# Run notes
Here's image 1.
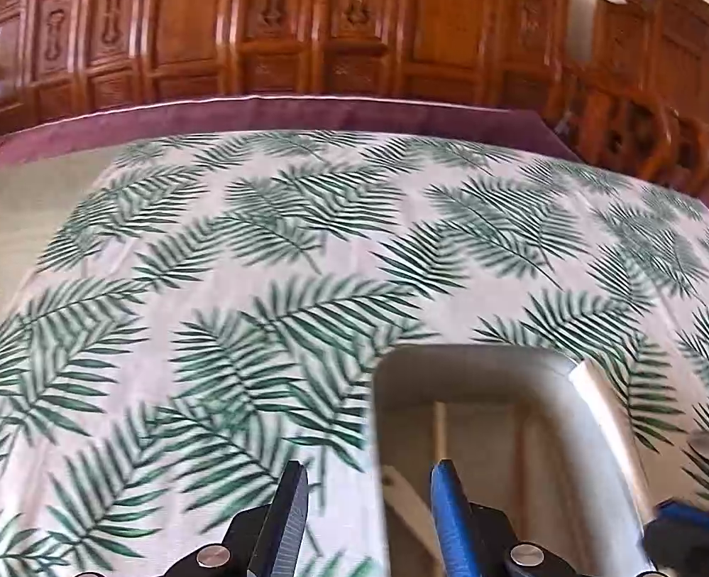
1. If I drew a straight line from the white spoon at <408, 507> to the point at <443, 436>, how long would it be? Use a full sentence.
The segment joining the white spoon at <408, 507> and the point at <443, 436> has a length of 51mm.
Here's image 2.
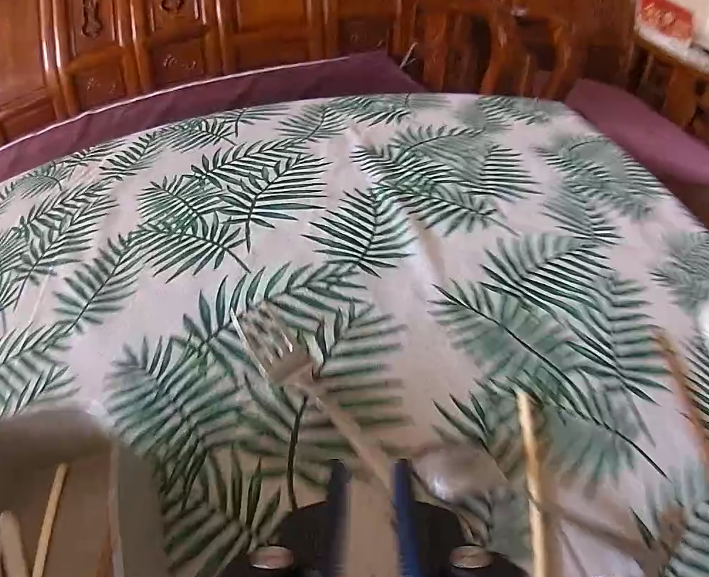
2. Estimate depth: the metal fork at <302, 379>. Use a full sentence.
The distance from the camera to the metal fork at <302, 379> is 232mm.
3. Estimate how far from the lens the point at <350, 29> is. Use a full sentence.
The range from the camera to the point at <350, 29> is 1011mm.
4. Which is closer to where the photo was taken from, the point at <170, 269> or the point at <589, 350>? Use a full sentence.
Of the point at <170, 269> and the point at <589, 350>, the one in front from the camera's view is the point at <589, 350>.
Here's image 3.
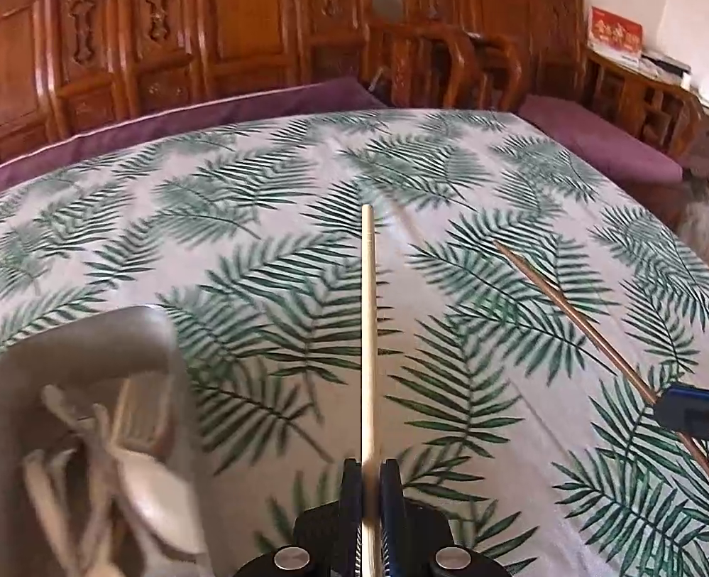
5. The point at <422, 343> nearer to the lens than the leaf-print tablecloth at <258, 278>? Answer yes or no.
Yes
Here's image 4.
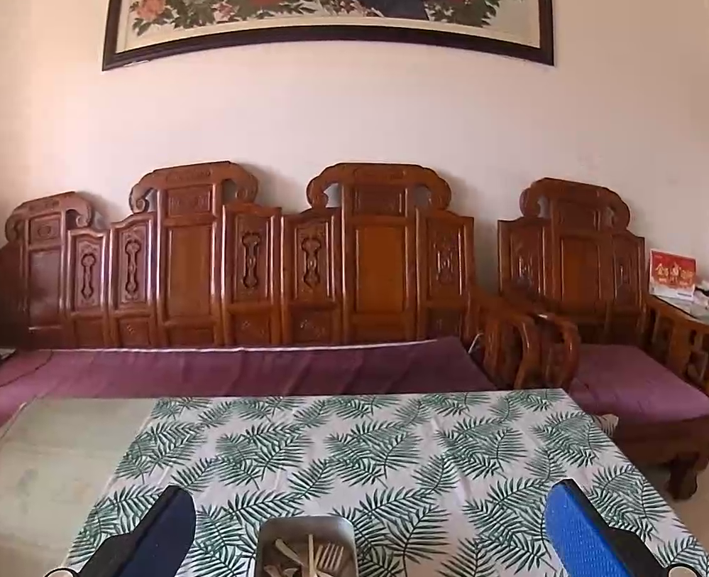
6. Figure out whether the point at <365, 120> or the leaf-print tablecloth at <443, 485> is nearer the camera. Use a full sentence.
Of the leaf-print tablecloth at <443, 485> and the point at <365, 120>, nearest the camera position is the leaf-print tablecloth at <443, 485>.
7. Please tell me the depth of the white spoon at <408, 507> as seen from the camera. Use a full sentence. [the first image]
Looking through the camera, the white spoon at <408, 507> is about 191mm away.
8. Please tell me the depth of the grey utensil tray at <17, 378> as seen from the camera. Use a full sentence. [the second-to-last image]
Along the camera's viewing axis, the grey utensil tray at <17, 378> is 197mm out.
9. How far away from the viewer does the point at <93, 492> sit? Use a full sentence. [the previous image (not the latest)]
The point at <93, 492> sits 171mm from the camera.
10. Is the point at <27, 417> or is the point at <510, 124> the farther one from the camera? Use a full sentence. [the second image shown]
Of the point at <27, 417> and the point at <510, 124>, the one with the larger depth is the point at <510, 124>.
